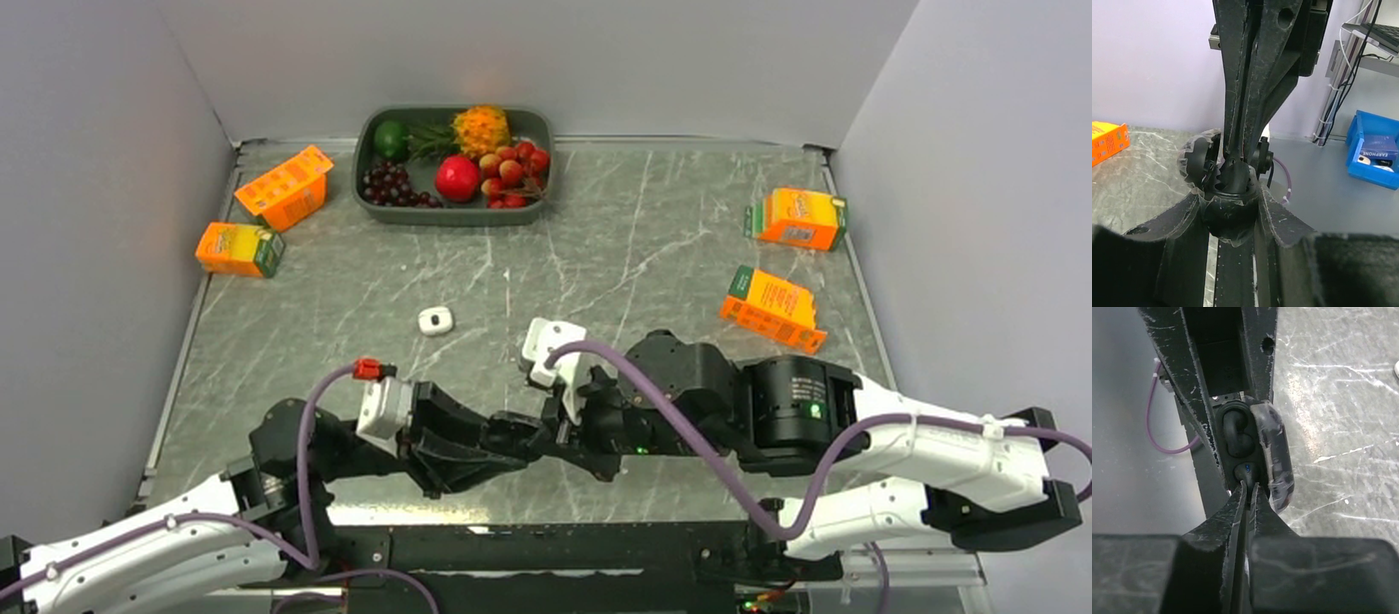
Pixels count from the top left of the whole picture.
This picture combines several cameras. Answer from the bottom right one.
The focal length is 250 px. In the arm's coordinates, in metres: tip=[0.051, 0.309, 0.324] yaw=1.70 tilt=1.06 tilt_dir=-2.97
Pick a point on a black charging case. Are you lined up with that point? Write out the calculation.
Black charging case: pixel (1273, 454)
Spot straight below the gripper: (1272, 501)
Gap right in the image ≈ 0.015 m
Gap up in the image ≈ 0.017 m
Image right, in the arm's axes = (cos(yaw), sin(yaw)) = (cos(1.70), sin(1.70)) = (-0.129, 0.992)
Image up, in the arm's axes = (-sin(yaw), cos(yaw)) = (-0.992, -0.129)
Move = gap right × image right + gap up × image up = 0.015 × (-0.129, 0.992) + 0.017 × (-0.992, -0.129) = (-0.019, 0.013) m
New position = tip + move = (0.051, 0.309) + (-0.019, 0.013) = (0.032, 0.322) m
Length of the move = √((-0.019)² + 0.013²) = 0.023 m
Lined up (within 0.02 m)? 0.023 ≥ 0.02, so no
